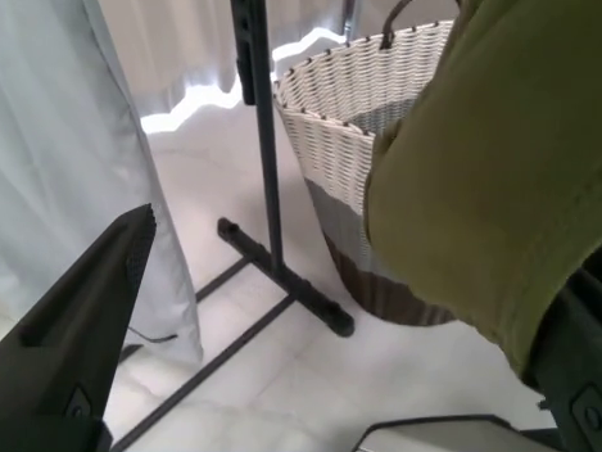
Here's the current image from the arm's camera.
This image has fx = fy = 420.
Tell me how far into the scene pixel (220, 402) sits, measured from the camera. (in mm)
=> 709 millimeters.
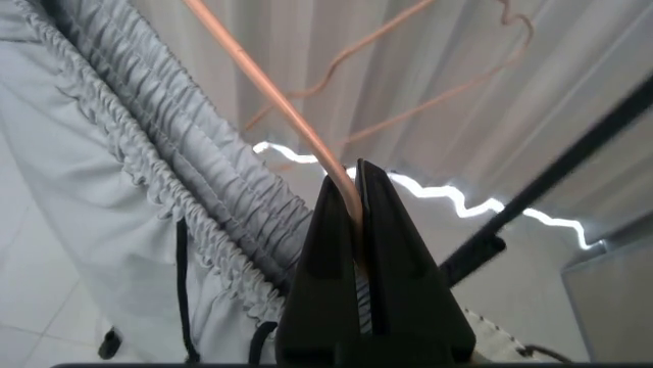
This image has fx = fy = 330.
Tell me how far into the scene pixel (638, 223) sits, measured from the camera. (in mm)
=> 1160 millimeters.
